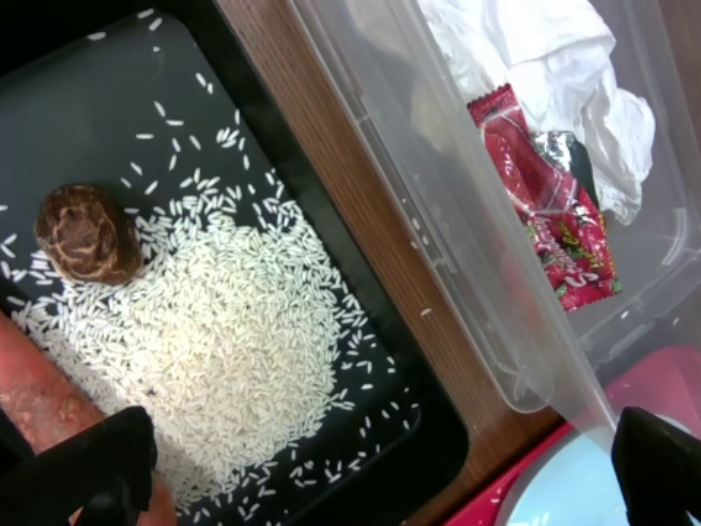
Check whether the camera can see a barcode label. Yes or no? no
